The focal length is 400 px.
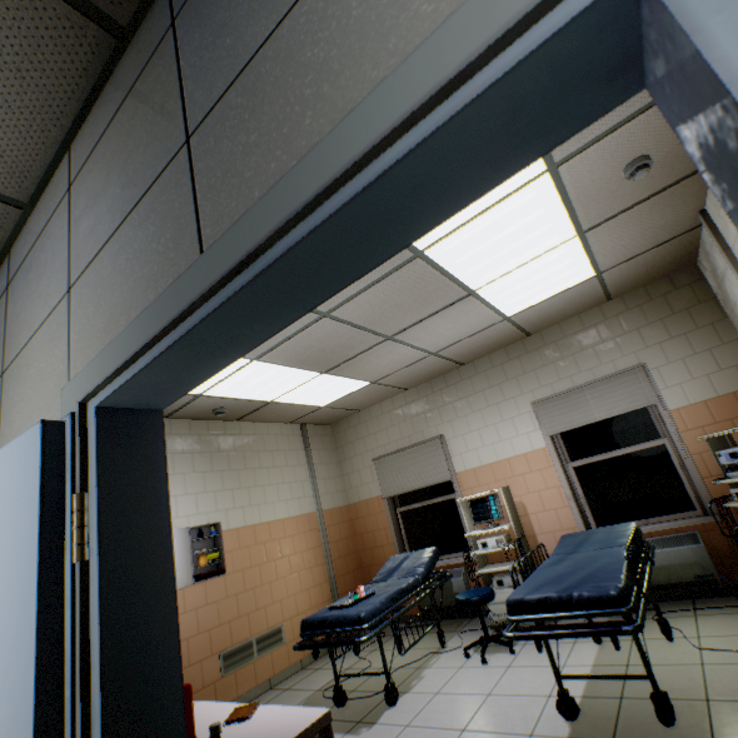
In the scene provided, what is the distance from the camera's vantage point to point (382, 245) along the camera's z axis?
820 mm

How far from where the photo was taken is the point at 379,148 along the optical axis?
641 millimetres

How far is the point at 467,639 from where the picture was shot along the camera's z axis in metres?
4.51

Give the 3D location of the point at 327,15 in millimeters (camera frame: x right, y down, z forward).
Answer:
(-80, -685, 797)

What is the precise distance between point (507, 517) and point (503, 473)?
0.57 m

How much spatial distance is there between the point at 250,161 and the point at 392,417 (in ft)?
19.1

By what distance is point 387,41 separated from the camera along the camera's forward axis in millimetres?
687

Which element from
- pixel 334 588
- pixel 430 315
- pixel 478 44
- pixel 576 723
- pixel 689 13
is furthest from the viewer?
pixel 334 588

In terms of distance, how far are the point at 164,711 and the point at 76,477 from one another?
670 millimetres

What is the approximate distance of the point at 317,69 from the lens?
2.60 ft

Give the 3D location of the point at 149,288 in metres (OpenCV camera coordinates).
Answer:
(-0.59, -0.22, 1.11)

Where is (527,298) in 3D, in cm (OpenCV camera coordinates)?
(168, -74, 420)

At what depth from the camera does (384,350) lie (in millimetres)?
4628

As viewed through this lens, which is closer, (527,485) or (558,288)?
(558,288)

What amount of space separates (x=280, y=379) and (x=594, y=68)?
4.38 meters

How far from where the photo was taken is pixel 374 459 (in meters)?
6.50

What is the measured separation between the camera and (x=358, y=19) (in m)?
0.74

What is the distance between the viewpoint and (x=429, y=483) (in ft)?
19.3

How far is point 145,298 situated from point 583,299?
15.4 feet

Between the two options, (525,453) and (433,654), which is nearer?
(433,654)

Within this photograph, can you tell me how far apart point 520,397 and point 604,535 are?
2.02 metres

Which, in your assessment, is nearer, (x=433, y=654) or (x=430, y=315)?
(x=430, y=315)

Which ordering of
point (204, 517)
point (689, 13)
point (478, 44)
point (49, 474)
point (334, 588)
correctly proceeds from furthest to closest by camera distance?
point (334, 588)
point (204, 517)
point (49, 474)
point (478, 44)
point (689, 13)
